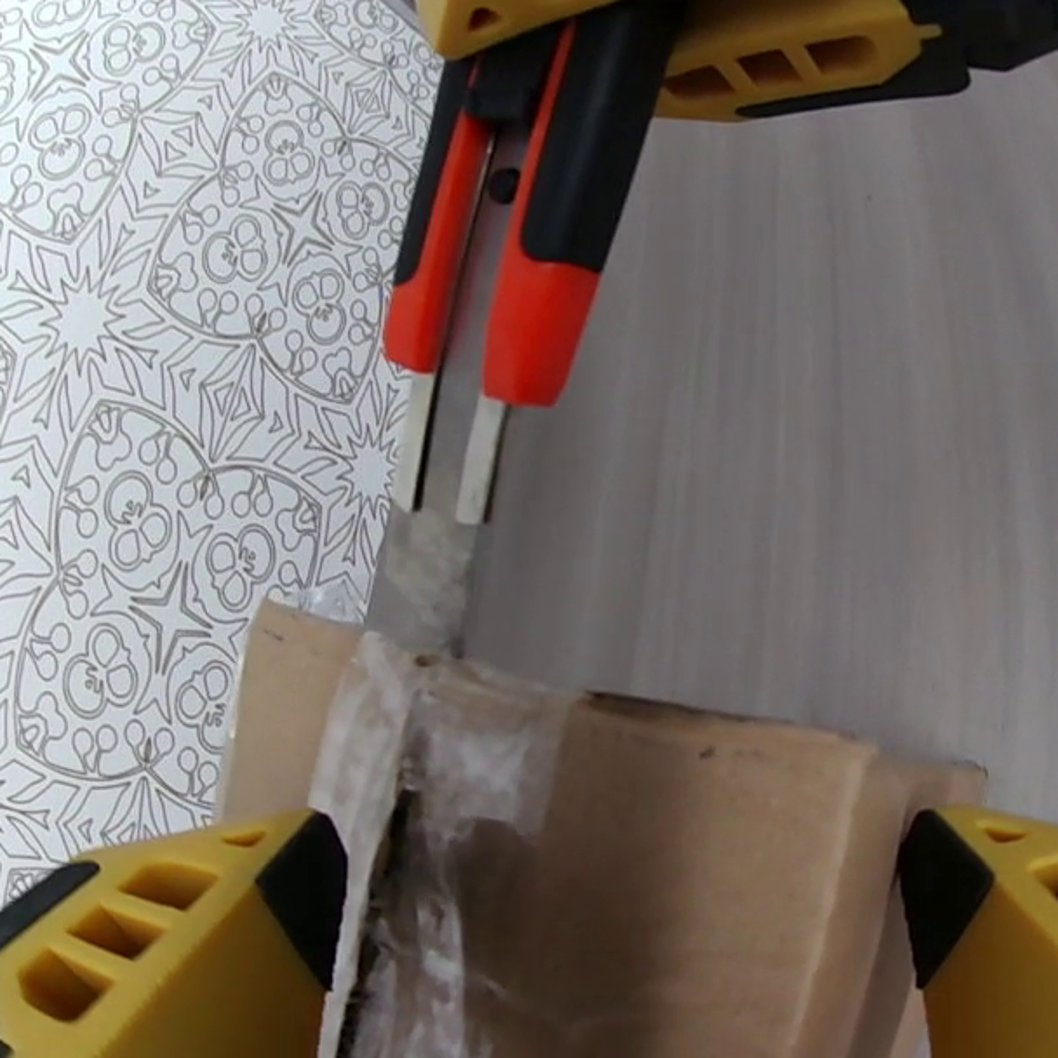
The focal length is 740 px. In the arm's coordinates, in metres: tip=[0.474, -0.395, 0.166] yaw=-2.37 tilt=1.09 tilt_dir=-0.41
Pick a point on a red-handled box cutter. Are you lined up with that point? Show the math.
Red-handled box cutter: at (569, 89)
Spot straight below the gripper: (900, 840)
Gap right in the picture ≈ 0.026 m (measured in the arm's xy plane; from this camera angle, the point appears left of the landing spot)
Gap up in the picture ≈ 0.084 m
Picture right, in the arm's axes = (cos(yaw), sin(yaw)) = (cos(-2.37), sin(-2.37)) = (-0.717, -0.697)
Picture up, in the arm's axes = (-sin(yaw), cos(yaw)) = (0.697, -0.717)
Move = gap right × picture right + gap up × picture up = 0.026 × (-0.717, -0.697) + 0.084 × (0.697, -0.717) = (0.040, -0.078) m
Target = tip + move = (0.474, -0.395) + (0.040, -0.078) = (0.514, -0.473) m
Length of the move = √(0.040² + (-0.078)²) = 0.088 m
Lined up (within 0.02 m)? 0.088 ≥ 0.02, so no
